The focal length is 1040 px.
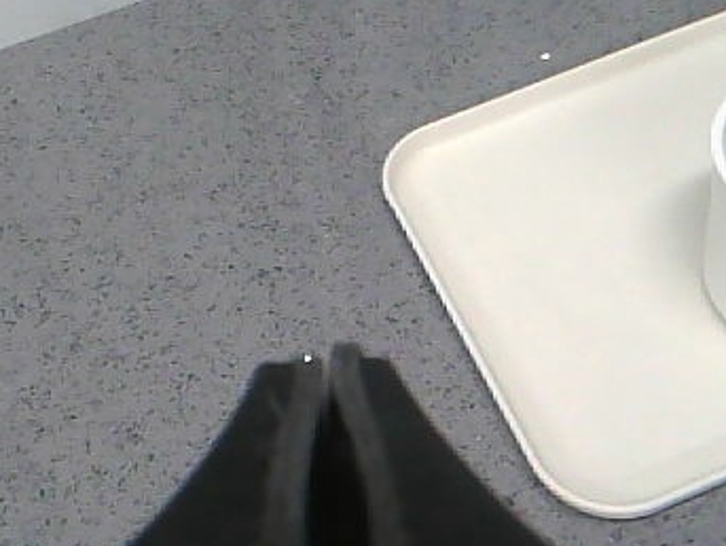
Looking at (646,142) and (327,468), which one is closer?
(327,468)

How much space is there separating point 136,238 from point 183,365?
85 millimetres

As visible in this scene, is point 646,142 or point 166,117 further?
point 166,117

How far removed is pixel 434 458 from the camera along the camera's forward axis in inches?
3.78

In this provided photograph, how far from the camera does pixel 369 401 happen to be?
0.357 feet

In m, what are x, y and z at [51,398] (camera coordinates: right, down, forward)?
(-0.142, 0.057, 0.476)

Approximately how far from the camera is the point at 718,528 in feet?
1.299

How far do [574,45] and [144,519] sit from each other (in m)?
0.328

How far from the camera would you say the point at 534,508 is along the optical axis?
410 mm

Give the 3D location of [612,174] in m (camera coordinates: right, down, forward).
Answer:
(0.119, -0.047, 0.499)

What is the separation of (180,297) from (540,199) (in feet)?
0.586

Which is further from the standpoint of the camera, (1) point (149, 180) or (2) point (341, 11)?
(2) point (341, 11)

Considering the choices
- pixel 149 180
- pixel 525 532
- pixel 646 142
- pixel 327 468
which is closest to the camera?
pixel 525 532

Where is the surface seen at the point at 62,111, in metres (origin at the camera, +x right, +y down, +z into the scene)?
(-0.175, -0.094, 0.594)

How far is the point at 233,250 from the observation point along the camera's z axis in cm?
51.1

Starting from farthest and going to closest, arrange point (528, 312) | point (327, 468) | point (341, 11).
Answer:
point (341, 11) → point (528, 312) → point (327, 468)

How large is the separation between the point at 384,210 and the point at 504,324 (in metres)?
0.091

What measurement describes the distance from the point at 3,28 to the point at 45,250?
187 millimetres

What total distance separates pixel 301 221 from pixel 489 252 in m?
0.097

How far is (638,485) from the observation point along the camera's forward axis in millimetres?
408

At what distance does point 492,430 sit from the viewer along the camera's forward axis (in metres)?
0.433

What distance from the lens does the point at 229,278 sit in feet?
1.646

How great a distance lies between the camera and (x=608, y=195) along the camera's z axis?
1.614 ft
